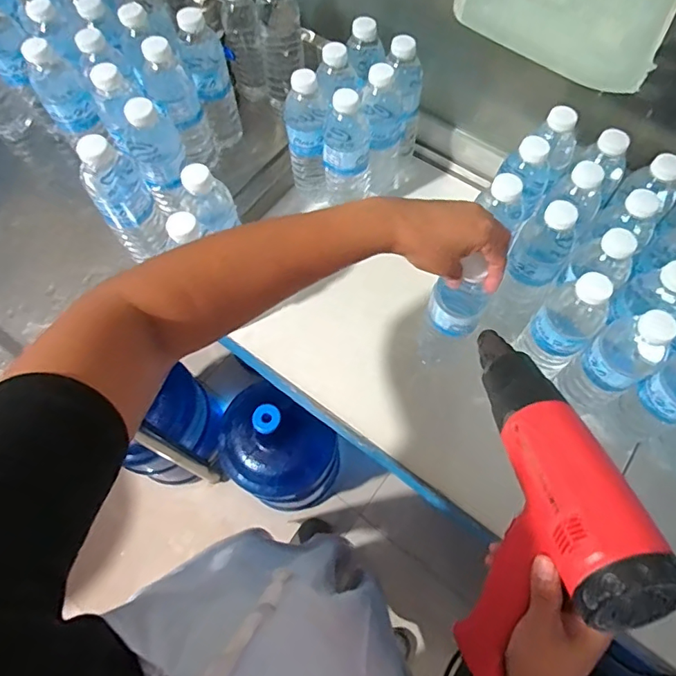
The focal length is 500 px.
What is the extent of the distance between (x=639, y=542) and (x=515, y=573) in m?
0.11

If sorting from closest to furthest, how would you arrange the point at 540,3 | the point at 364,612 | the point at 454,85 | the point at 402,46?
the point at 364,612 → the point at 540,3 → the point at 402,46 → the point at 454,85

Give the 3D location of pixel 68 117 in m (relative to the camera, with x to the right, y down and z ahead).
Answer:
(-0.347, -0.286, 0.641)

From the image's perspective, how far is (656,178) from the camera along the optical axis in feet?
1.75

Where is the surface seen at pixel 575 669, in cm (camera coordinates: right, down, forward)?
(17.2, 23.7, 37.7)

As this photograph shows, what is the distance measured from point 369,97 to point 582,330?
379 mm

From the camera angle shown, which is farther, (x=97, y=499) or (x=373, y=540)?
(x=373, y=540)

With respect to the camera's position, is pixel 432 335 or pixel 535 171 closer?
pixel 535 171

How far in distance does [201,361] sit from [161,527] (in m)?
0.47

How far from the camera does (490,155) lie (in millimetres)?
742

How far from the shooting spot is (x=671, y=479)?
59.1 cm

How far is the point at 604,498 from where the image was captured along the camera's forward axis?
346 millimetres

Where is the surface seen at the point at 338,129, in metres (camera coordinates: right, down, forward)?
(0.001, -0.270, 0.628)

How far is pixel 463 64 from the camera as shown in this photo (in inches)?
26.22

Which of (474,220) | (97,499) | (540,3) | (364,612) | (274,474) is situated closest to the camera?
(97,499)

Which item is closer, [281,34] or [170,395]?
[281,34]

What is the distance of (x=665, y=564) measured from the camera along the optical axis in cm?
31.8

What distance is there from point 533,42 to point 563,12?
4.8 cm

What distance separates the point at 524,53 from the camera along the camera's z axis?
23.00 inches

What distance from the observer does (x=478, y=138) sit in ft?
2.40

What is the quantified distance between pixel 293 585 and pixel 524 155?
19.10 inches

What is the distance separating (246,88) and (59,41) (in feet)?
0.92

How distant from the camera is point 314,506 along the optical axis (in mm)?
1395
